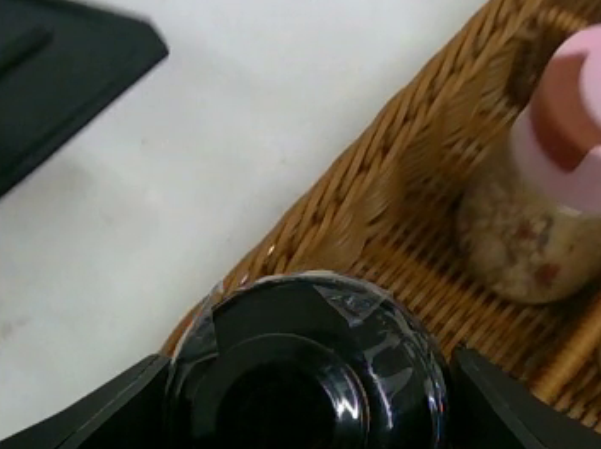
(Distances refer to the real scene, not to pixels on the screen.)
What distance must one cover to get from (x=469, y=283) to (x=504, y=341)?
0.094 ft

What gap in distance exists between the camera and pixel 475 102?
0.941 ft

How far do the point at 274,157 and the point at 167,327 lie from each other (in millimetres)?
93

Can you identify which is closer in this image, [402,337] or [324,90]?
[402,337]

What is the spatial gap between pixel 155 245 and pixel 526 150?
0.171 meters

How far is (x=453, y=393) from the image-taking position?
117mm

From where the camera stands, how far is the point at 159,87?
13.33 inches

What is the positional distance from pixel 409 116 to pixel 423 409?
0.158 metres

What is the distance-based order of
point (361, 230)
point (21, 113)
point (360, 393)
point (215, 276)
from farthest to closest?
point (215, 276), point (361, 230), point (21, 113), point (360, 393)

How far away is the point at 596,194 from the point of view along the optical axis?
193mm

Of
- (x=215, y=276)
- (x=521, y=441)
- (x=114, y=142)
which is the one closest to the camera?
(x=521, y=441)

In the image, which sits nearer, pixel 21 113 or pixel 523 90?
pixel 21 113

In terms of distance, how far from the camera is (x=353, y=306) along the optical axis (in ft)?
0.386

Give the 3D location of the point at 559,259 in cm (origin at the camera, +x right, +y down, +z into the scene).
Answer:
(9.1, 1.2, 23.1)

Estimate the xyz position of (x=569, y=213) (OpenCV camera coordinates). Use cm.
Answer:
(8.4, -0.3, 20.5)

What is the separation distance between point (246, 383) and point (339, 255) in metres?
0.159

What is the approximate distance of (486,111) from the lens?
0.302m

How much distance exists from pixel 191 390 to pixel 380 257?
177 mm

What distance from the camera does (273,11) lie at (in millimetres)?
352

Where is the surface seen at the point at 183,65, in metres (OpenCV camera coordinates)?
(-0.058, -0.078, 0.343)

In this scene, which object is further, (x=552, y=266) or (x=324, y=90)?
(x=324, y=90)

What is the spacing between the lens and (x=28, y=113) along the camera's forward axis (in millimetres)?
175

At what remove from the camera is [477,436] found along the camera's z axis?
3.56 inches
